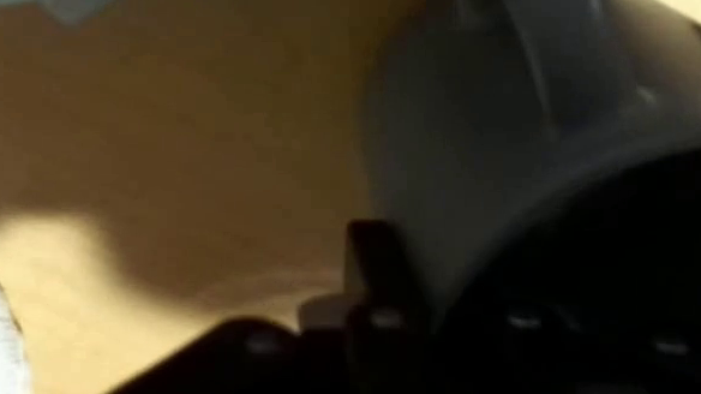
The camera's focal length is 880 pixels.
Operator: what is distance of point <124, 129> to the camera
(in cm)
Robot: Roughly 22.7 cm.
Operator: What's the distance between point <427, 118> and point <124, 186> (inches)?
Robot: Roughly 4.1 in.
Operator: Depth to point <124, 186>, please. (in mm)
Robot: Roughly 235 mm.
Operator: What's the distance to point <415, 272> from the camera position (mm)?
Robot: Roughly 152 mm.
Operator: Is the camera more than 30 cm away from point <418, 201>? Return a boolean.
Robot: False
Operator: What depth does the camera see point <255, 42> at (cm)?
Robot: Roughly 22.0 cm.
